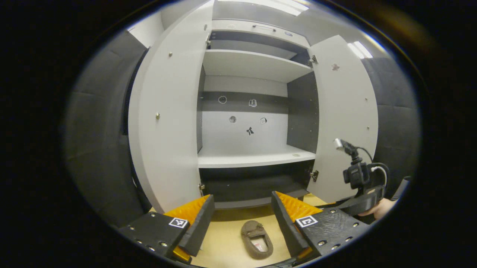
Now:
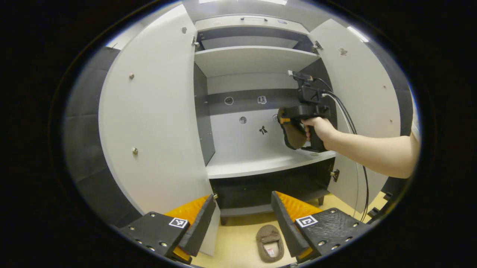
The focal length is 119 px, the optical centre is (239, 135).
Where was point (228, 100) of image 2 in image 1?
[222, 99]
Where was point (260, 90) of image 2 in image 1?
[253, 94]
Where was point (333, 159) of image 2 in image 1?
[313, 161]
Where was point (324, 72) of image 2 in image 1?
[314, 84]
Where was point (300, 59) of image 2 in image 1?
[294, 70]
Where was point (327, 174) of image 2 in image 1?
[306, 174]
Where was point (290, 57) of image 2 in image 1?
[285, 68]
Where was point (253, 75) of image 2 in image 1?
[249, 79]
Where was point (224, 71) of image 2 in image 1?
[223, 72]
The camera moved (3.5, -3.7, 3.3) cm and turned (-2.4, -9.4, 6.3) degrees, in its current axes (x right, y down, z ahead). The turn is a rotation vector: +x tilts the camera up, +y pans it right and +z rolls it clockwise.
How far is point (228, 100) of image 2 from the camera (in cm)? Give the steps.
In image 1: (222, 99)
Lens distortion: too large to triangulate
Estimated depth ~ 53.1 cm
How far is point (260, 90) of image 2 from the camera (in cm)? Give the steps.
In image 1: (253, 94)
Lens distortion: too large to triangulate
Estimated depth ~ 52.6 cm
